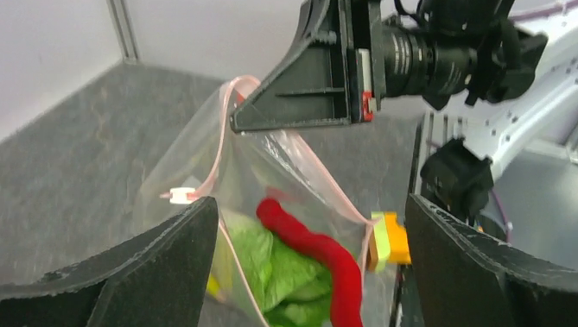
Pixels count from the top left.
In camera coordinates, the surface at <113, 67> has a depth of 35 in.
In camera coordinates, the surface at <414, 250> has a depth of 5 in.
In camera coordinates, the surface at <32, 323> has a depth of 2 in.
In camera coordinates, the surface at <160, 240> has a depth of 4 in.
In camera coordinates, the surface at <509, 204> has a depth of 24 in.
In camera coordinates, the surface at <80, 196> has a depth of 24 in.
